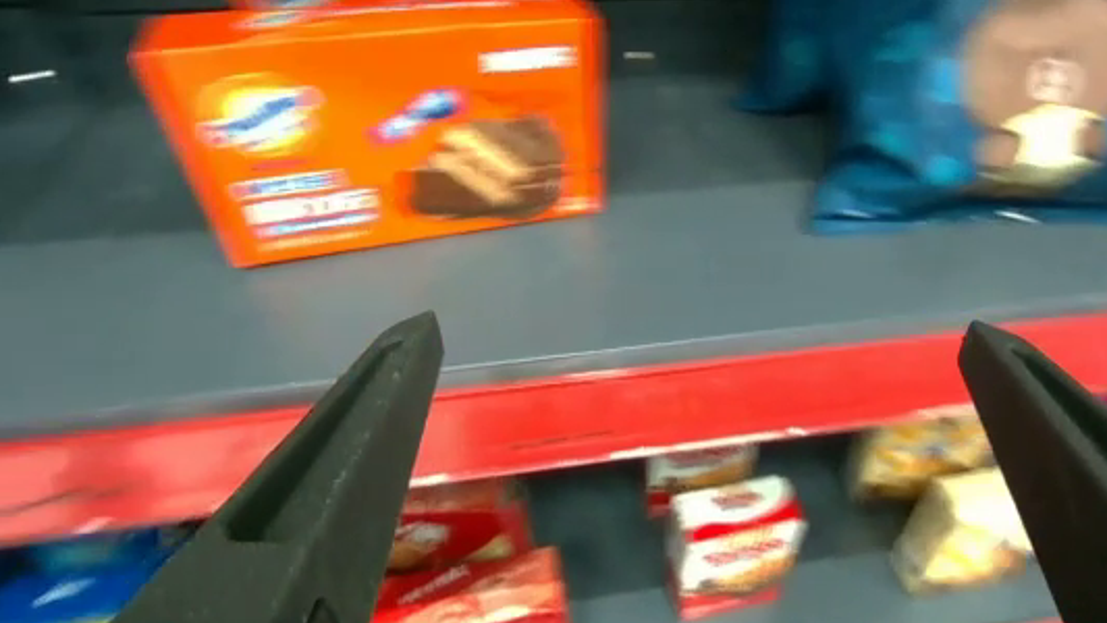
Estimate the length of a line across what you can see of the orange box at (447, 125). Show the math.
True size ≈ 18.7 cm
Endpoints: (174, 142), (601, 116)
Size in the image = √((601 - 174)² + (142 - 116)²) = 428 px
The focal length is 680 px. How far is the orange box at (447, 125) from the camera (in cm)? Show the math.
Depth = focal length × true size / size in the image = 680 × 18.7 / 428 = 29.7 cm
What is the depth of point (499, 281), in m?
0.336
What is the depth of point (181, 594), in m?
0.067
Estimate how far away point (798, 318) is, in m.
0.314
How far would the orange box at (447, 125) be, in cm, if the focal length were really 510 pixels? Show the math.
Depth = focal length × true size / size in the image = 510 × 18.7 / 428 = 22.3 cm
